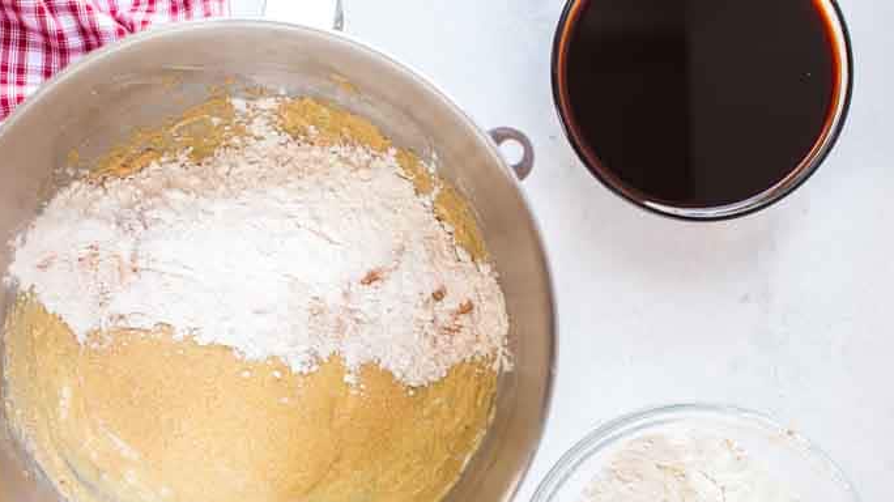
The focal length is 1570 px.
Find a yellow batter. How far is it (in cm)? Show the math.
Pixel: (239, 420)
Endpoints: (8, 400), (479, 435)
Span in pixels = sqrt((479 - 8)^2 + (435 - 400)^2) = 472 px
True span: about 18.9 cm
Depth = focal length * true span / span in pixels = 1570 * 18.9 / 472 = 62.9 cm
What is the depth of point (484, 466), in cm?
61.6
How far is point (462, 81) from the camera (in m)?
0.66
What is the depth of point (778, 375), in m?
0.67
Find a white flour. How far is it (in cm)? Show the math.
Pixel: (268, 260)
Endpoints: (29, 229), (499, 292)
Span in pixels = sqrt((499 - 29)^2 + (292 - 229)^2) = 474 px
True span: about 18.7 cm
Depth = focal length * true span / span in pixels = 1570 * 18.7 / 474 = 61.9 cm
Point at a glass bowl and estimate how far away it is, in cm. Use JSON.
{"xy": [786, 466], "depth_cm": 65.3}
